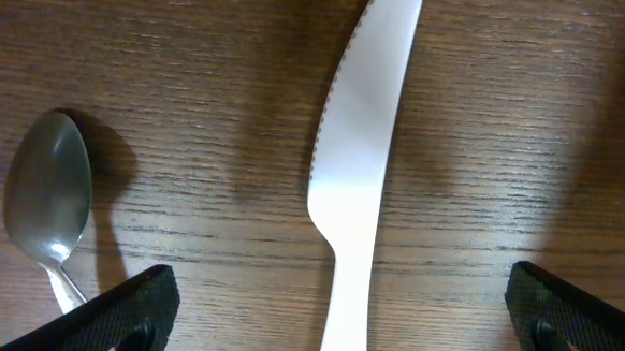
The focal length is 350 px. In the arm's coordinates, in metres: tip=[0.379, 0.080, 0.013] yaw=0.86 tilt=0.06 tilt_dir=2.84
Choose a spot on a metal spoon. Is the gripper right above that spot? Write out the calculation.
Metal spoon: pixel (48, 175)
Spot straight below the gripper: (343, 236)
Offset right in the image ~ -0.082 m
Offset up in the image ~ 0.026 m
Image right, in the arm's axes = (cos(yaw), sin(yaw)) = (cos(0.86), sin(0.86)) = (0.652, 0.758)
Image up, in the arm's axes = (-sin(yaw), cos(yaw)) = (-0.758, 0.652)
Move = offset right * image right + offset up * image up = -0.082 * (0.652, 0.758) + 0.026 * (-0.758, 0.652) = (-0.073, -0.045) m
New position = tip + move = (0.379, 0.080) + (-0.073, -0.045) = (0.306, 0.035) m
Length of the move = sqrt((-0.073)**2 + (-0.045)**2) = 0.086 m
Lined up (within 0.02 m)? 0.086 >= 0.02, so no
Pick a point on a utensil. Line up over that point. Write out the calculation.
Utensil: pixel (359, 113)
Spot straight below the gripper: (343, 236)
Offset right in the image ~ 0.005 m
Offset up in the image ~ 0.042 m
Image right, in the arm's axes = (cos(yaw), sin(yaw)) = (cos(0.86), sin(0.86)) = (0.652, 0.758)
Image up, in the arm's axes = (-sin(yaw), cos(yaw)) = (-0.758, 0.652)
Move = offset right * image right + offset up * image up = 0.005 * (0.652, 0.758) + 0.042 * (-0.758, 0.652) = (-0.029, 0.031) m
New position = tip + move = (0.379, 0.080) + (-0.029, 0.031) = (0.350, 0.111) m
Length of the move = sqrt((-0.029)**2 + 0.031**2) = 0.042 m
Lined up to begin with (within 0.02 m)? 0.042 >= 0.02, so no
